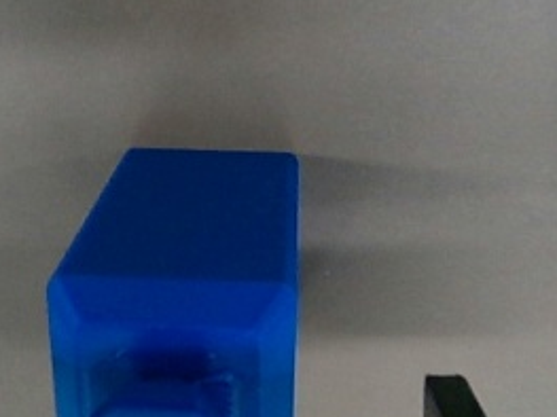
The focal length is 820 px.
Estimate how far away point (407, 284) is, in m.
0.22
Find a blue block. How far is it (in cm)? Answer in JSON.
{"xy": [174, 288], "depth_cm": 14.9}
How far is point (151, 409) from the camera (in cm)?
13.6
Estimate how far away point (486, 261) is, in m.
0.22
